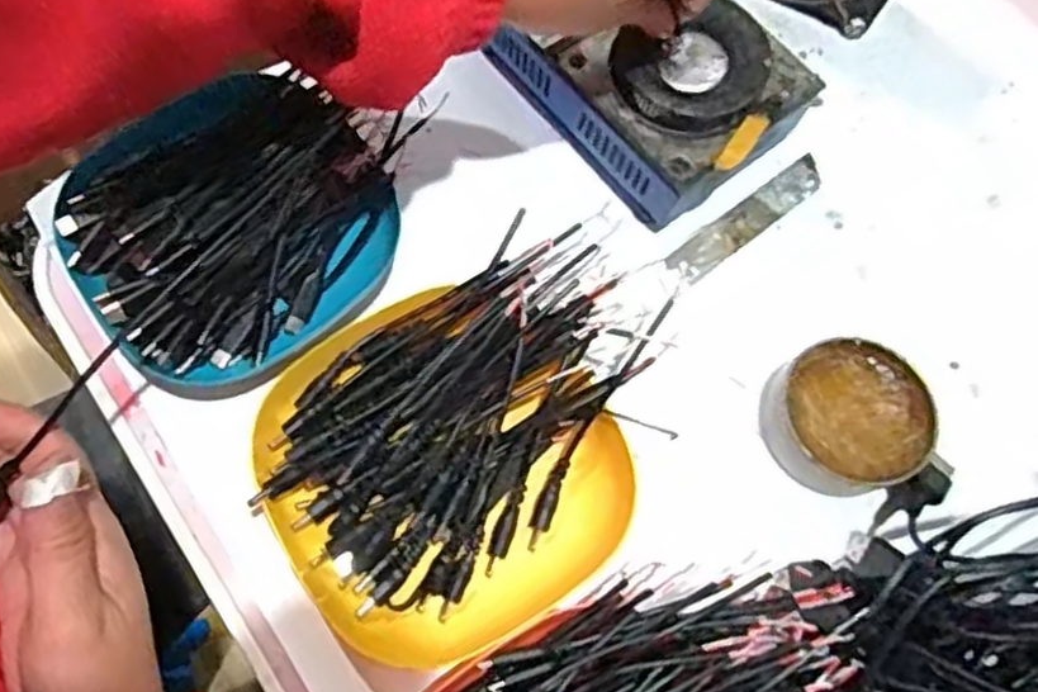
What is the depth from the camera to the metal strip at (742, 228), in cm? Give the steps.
Edges: (673, 274), (817, 168)
Actual size across the view ≈ 8.7 cm
Size in pixels = √((817 − 673)² + (274 − 168)²) = 179 px
Focal length ≈ 890 px
Distance = focal length × actual size / size in pixels = 890 × 8.7 / 179 = 43.3 cm
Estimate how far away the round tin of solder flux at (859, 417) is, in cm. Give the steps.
Edges: (758, 417), (938, 417)
Actual size across the view ≈ 7.8 cm
Size in pixels = 938 − 758 = 180 px
Distance = focal length × actual size / size in pixels = 890 × 7.8 / 180 = 38.6 cm
